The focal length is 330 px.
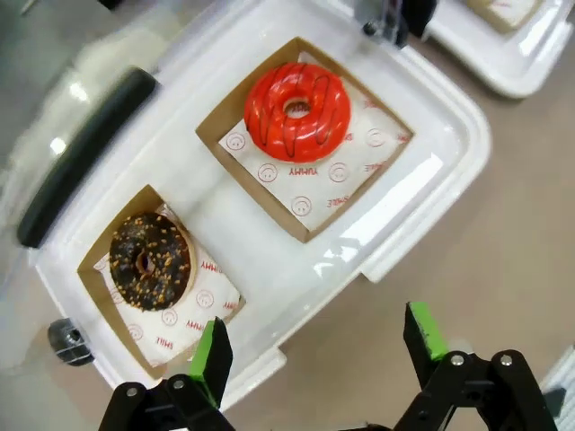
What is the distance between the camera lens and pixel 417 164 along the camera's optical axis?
26.9cm

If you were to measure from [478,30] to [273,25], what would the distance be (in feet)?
0.716

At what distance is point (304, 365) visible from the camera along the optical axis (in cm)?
28.4

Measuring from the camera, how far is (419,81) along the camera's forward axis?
0.261 meters

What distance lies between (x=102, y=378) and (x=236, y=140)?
12.41 inches

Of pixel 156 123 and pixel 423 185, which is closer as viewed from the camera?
pixel 423 185

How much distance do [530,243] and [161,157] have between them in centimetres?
38.1

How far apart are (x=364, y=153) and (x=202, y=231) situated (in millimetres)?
163

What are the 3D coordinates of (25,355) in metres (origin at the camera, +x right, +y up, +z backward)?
(-0.381, -0.198, -0.333)

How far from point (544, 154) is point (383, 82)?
0.614ft

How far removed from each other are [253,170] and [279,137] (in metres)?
0.050

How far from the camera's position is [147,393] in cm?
9.0

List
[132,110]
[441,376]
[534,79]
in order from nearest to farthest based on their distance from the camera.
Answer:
[441,376] < [132,110] < [534,79]

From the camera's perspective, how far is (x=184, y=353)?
0.946 feet

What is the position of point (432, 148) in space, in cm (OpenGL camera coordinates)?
(13.0, 6.3, -26.7)

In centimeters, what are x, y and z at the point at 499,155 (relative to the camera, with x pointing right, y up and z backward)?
(20.5, 6.2, -26.5)

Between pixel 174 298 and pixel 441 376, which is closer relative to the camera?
pixel 441 376

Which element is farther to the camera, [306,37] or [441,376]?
[306,37]

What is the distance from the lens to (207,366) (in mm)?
108

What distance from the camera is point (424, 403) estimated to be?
74 millimetres

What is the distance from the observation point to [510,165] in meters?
0.263

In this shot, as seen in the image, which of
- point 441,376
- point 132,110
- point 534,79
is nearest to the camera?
point 441,376

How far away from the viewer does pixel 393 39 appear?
25.1cm
